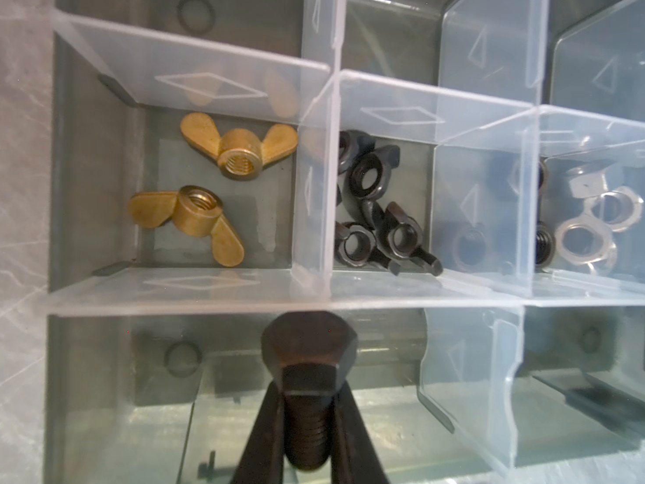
### Does the surface at (540, 475) or the surface at (83, 37) sit farther from the camera?
Options: the surface at (540, 475) | the surface at (83, 37)
the surface at (540, 475)

### Can you tell if the surface at (407, 298) is closer to the camera than the surface at (620, 425)?
Options: No | Yes
Yes

### Measured from the camera, is the surface at (597, 318) farther than the surface at (474, 350)?
Options: No | Yes
Yes

### Determine whether the surface at (568, 121) is positioned at a distance of less than 5 cm from the camera.
Options: No | Yes
No

### What distance separates the surface at (407, 298) from the surface at (540, 475)?
Options: 4.2 cm | 9.1 cm | 19.6 cm
19.6 cm

### Give me the direct distance from the surface at (83, 37) to the surface at (568, 121).
Options: 35.4 cm | 16.1 cm
16.1 cm

